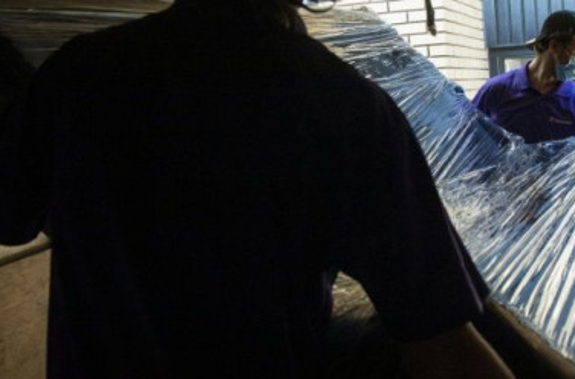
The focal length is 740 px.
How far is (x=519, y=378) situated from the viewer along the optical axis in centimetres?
106

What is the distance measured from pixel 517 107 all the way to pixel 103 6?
2865mm

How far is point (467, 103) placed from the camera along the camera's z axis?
245 centimetres

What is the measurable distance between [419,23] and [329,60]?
400cm

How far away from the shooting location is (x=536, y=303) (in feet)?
4.40

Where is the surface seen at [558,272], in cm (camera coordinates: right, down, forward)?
(57, 17, 151)

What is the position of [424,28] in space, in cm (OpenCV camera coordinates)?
(90, -106, 474)

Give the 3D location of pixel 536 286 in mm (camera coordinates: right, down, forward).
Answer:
(481, 188, 1407)

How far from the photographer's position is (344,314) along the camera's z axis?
1.24 m

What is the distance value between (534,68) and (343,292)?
3.05m

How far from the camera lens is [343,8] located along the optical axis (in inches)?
98.5

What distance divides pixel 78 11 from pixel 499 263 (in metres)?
0.97

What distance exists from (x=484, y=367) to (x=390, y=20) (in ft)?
13.4

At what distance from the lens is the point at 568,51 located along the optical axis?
3.85 metres

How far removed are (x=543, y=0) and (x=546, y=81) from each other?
2.80m

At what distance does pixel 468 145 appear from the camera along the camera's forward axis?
2.16 m

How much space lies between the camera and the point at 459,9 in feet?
18.3

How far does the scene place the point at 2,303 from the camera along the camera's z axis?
2163 millimetres
